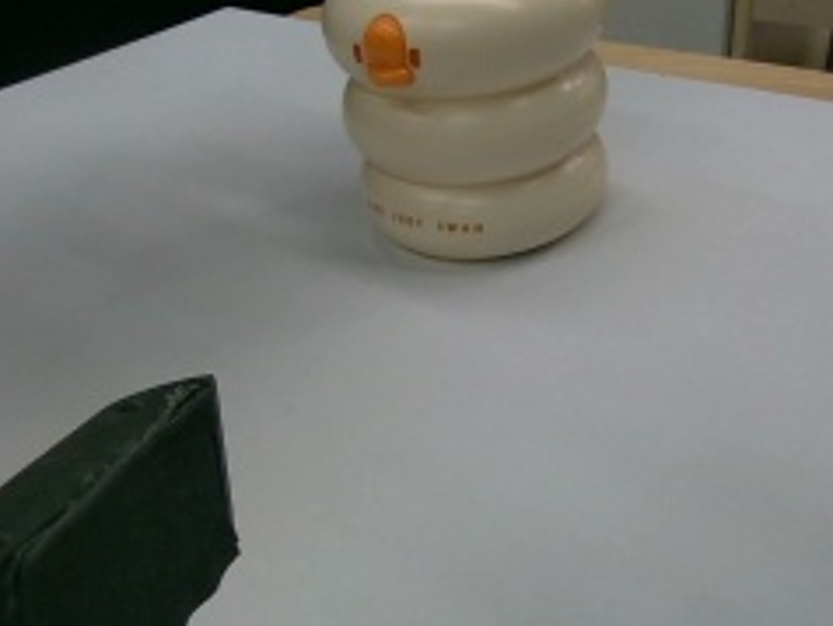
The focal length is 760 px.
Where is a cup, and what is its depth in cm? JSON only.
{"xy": [477, 110], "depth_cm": 25.8}
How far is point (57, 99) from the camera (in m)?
0.494
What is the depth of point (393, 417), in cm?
23.5
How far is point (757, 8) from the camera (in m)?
1.420
